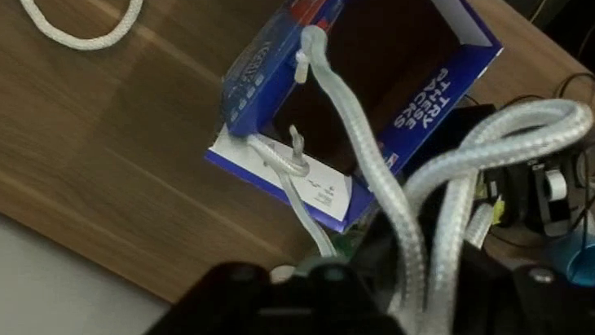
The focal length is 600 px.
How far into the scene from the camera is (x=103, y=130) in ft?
2.567

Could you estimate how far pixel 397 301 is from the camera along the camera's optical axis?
0.118m

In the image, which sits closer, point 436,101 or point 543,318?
point 543,318

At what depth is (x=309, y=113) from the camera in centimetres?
78.6

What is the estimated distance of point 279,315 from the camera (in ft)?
0.365

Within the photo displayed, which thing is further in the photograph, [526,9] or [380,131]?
[526,9]

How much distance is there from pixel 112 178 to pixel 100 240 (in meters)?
0.098

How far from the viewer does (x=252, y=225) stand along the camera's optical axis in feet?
2.782

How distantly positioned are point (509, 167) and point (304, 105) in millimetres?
286

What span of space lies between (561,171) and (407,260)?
2.402 ft

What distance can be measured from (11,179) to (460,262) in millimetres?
781

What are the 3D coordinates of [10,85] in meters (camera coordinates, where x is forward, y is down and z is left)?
(0.754, -0.104, 0.363)

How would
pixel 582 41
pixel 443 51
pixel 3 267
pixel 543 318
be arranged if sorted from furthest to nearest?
pixel 582 41 > pixel 3 267 > pixel 443 51 > pixel 543 318

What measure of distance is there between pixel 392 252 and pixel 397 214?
1.1 centimetres

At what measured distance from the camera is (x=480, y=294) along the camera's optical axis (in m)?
0.125

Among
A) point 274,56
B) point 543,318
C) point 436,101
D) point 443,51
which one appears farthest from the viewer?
point 443,51

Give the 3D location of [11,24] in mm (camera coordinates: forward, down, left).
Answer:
(728, -175, 350)

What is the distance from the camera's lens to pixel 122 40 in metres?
0.744

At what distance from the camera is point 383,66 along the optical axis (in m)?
0.770

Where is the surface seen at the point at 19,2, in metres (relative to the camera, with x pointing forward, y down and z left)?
(0.720, -0.199, 0.336)

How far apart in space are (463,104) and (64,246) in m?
0.584

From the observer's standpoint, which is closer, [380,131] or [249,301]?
[249,301]

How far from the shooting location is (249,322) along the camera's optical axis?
0.110 meters
